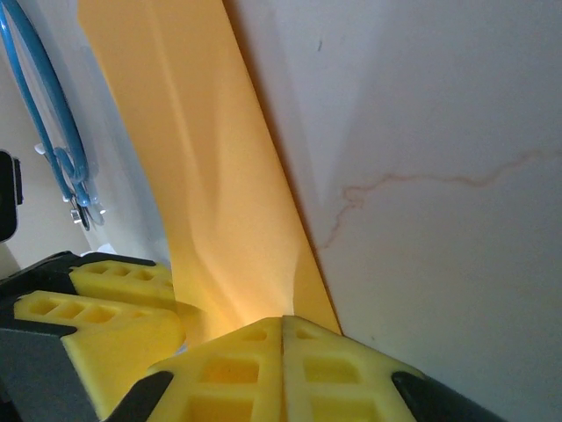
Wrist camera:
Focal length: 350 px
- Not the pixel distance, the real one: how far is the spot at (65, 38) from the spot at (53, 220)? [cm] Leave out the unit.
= 57.3
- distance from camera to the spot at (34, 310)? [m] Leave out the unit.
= 0.134
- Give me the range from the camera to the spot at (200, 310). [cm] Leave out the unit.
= 14.5
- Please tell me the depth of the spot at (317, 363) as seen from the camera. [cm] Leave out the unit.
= 7.1
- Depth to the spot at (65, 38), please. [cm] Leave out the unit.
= 17.6
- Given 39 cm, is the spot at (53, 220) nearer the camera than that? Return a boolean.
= False
